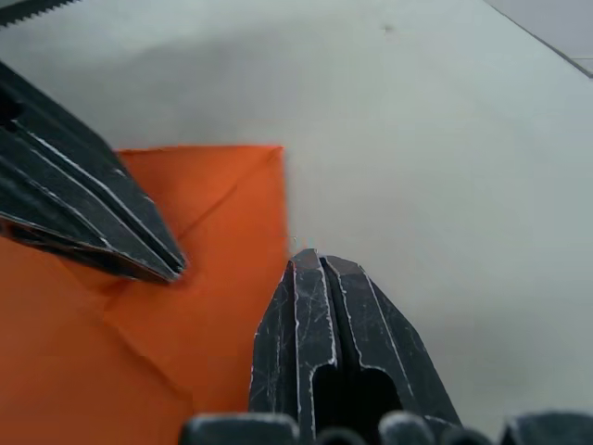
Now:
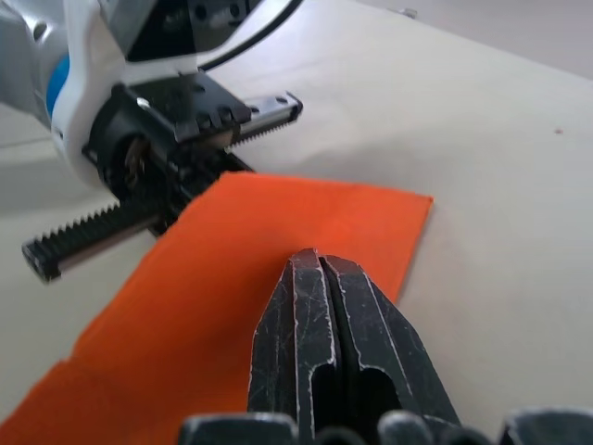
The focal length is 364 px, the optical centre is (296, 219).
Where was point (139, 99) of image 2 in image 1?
out of view
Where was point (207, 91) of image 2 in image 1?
out of view
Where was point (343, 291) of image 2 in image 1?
on the gripper
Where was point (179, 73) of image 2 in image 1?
out of view
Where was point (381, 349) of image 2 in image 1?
on the gripper
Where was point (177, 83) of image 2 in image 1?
out of view
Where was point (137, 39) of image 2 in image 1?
out of view
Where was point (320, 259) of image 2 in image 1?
on the gripper
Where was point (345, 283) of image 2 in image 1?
on the gripper
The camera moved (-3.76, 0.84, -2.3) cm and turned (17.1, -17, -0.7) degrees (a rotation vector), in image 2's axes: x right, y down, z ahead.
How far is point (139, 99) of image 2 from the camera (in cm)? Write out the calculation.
Same point in image 1: out of view, so can't triangulate
Estimated depth: about 13.3 cm
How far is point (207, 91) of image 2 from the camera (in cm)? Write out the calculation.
Same point in image 1: out of view, so can't triangulate
Estimated depth: about 14.3 cm
